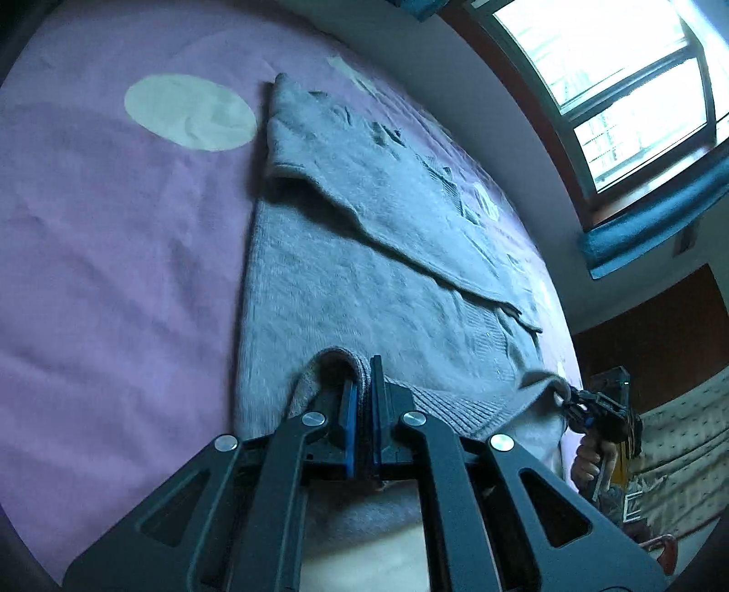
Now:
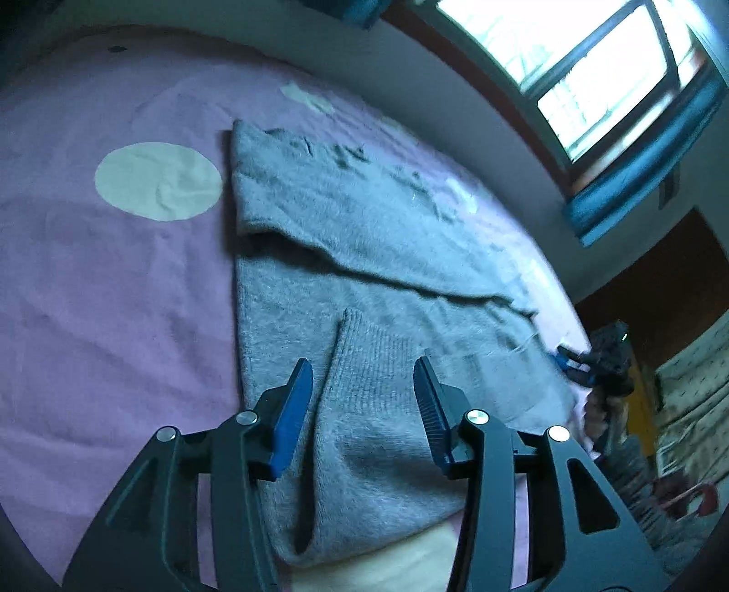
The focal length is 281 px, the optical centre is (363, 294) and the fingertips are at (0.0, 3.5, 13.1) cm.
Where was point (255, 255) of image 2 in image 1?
[278, 202]
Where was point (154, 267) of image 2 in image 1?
[168, 189]
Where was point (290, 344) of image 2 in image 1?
[301, 300]
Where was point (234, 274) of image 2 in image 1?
[253, 214]
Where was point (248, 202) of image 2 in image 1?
[282, 147]
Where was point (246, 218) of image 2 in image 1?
[278, 161]
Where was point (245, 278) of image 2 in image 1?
[265, 220]
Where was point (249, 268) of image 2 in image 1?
[271, 212]
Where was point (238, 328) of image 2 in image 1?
[248, 270]
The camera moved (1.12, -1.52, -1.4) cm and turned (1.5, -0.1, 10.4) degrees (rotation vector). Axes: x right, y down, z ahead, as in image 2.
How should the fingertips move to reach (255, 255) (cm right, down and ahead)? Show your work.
Match in image 1: (278, 202)
Lens distortion: too large to triangulate
Estimated depth ≈ 16.2 cm
Right of the camera ≈ -6.6 cm
Down from the camera ≈ -2.4 cm
Offset = (right, down, depth) − fingertips = (-6.6, -2.4, 16.2) − (0.0, 3.5, 13.1) = (-6.6, -5.9, 3.1) cm
Would closing now pinch that exact spot? no
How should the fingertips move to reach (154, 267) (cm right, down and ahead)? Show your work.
Match in image 1: (168, 189)
Lens distortion: too large to triangulate
Estimated depth ≈ 11.8 cm
Right of the camera ≈ -11.1 cm
Down from the camera ≈ -1.4 cm
Offset = (right, down, depth) − fingertips = (-11.1, -1.4, 11.8) − (0.0, 3.5, 13.1) = (-11.1, -4.9, -1.3) cm
Would closing now pinch that exact spot? no
